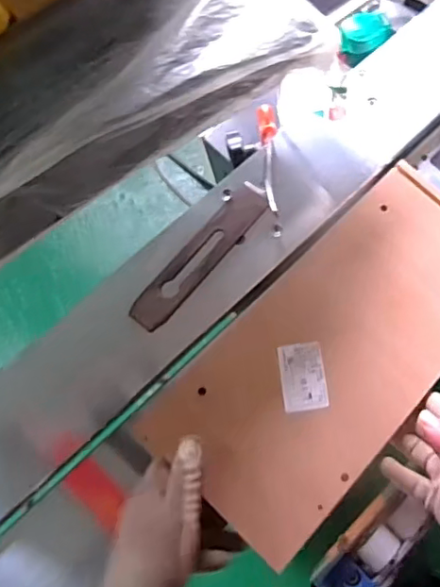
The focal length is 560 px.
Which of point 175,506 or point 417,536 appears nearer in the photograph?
point 175,506

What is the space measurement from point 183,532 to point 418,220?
0.352 metres

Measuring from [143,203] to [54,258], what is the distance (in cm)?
27.7

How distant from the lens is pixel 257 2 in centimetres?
43.8

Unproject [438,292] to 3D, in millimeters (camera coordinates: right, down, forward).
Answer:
(215, -2, 516)

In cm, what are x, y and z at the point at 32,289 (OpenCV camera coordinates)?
(-47.4, -1.8, 162.2)

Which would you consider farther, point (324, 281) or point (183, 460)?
point (324, 281)

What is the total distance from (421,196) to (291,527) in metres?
0.338

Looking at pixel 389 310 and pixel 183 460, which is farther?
pixel 389 310

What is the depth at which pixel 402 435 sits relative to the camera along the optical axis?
1.605ft

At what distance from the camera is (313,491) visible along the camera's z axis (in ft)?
1.574

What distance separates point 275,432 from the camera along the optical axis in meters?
0.495

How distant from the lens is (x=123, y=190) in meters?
1.612

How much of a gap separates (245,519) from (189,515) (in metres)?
0.057

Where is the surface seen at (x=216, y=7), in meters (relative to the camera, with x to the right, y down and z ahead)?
(0.001, -0.224, 0.435)

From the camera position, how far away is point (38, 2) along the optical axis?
0.502 meters

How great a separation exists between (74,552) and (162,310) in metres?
0.239

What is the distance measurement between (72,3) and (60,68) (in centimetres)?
6.8

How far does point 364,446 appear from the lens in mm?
487

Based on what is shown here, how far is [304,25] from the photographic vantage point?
0.431 meters

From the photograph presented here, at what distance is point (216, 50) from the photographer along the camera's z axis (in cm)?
41.6
